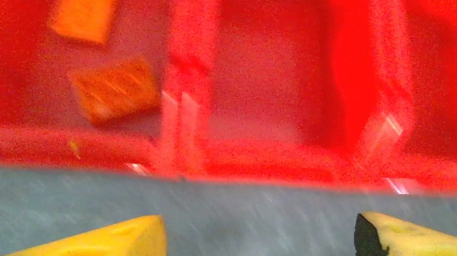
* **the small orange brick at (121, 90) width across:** 3.4 centimeters.
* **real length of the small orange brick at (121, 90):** 5.0 centimeters.
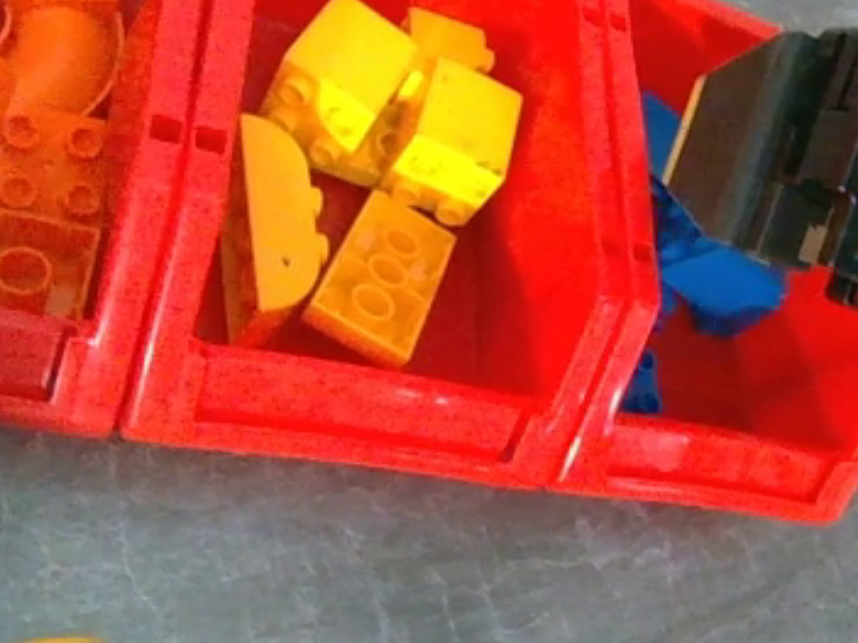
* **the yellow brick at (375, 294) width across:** 3.1 centimeters.
